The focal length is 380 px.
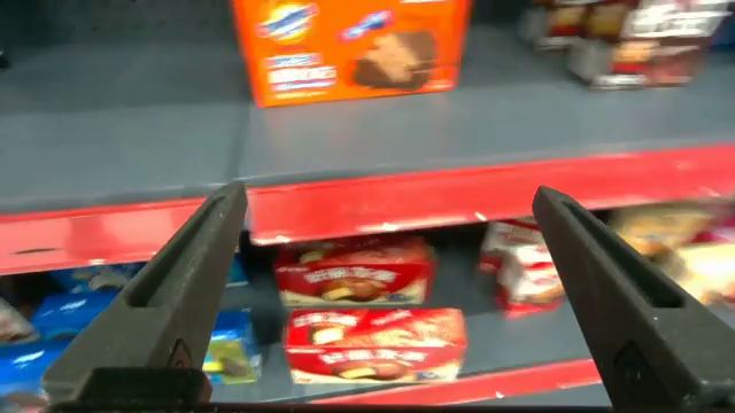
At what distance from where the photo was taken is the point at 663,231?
539mm

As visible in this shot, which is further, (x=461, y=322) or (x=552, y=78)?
(x=461, y=322)

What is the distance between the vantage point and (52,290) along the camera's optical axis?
0.514 metres

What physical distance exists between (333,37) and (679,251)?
564mm

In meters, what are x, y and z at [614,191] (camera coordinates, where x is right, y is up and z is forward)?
(0.189, 0.011, 0.281)

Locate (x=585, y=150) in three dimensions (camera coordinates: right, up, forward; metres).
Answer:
(0.159, 0.039, 0.268)

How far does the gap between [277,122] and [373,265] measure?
289mm

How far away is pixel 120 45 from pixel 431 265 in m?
0.455

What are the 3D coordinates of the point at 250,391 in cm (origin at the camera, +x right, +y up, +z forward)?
(-15.2, -25.4, 51.4)

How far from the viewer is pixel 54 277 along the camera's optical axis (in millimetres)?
505

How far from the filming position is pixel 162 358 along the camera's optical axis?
7.0cm

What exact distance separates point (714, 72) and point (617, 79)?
11.7 centimetres

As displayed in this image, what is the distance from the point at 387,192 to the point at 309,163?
55mm

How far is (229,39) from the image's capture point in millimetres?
409

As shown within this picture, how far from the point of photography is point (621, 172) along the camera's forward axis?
27.5cm

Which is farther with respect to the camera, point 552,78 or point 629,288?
point 552,78

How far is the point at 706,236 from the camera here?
57.3 cm

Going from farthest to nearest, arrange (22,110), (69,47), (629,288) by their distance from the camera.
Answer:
1. (69,47)
2. (22,110)
3. (629,288)

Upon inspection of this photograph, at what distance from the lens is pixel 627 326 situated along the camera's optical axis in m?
0.079

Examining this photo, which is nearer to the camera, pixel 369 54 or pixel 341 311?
pixel 369 54

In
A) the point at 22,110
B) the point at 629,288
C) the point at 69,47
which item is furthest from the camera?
the point at 69,47

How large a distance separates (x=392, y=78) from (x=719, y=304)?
24.97 inches

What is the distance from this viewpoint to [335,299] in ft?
1.893
